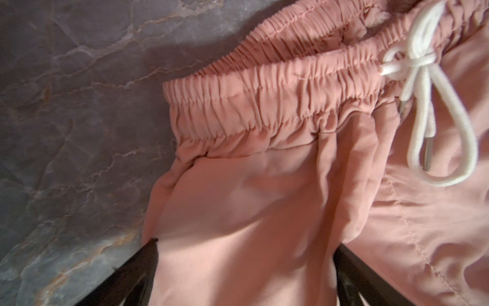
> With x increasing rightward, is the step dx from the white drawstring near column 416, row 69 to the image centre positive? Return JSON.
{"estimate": "no"}
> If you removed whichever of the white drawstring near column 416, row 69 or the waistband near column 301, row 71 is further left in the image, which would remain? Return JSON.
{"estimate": "the white drawstring"}
